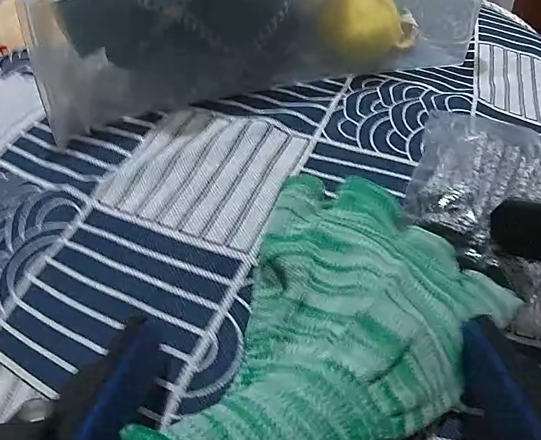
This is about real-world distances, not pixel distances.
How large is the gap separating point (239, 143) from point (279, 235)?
77mm

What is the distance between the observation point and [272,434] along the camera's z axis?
8.8 centimetres

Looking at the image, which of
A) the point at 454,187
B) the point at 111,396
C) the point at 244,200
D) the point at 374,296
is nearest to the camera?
the point at 111,396

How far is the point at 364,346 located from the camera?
0.099m

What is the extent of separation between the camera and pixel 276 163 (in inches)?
7.31

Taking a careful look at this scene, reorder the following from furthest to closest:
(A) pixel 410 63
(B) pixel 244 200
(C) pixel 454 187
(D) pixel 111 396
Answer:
(A) pixel 410 63 → (B) pixel 244 200 → (C) pixel 454 187 → (D) pixel 111 396

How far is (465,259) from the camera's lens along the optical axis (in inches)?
4.90

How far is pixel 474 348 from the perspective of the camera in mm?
95

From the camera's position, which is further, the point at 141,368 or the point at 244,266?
the point at 244,266

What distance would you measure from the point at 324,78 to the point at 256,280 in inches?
5.60

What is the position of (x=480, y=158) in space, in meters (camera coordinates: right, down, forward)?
(0.079, -0.023, 0.150)

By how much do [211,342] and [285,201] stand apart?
0.167ft

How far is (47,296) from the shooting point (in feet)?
0.468

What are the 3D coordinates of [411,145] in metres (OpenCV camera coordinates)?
(0.065, -0.035, 0.193)

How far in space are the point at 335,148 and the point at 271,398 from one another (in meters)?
0.126

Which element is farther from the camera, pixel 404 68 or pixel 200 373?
pixel 404 68

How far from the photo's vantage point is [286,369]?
100mm

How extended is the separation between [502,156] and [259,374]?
0.392 feet

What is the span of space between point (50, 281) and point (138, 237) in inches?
1.52

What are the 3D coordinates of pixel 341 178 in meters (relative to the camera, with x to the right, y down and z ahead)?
(0.029, -0.017, 0.179)

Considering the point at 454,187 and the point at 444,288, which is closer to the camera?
the point at 444,288

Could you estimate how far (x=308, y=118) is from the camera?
207 millimetres

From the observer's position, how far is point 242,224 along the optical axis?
0.535 ft
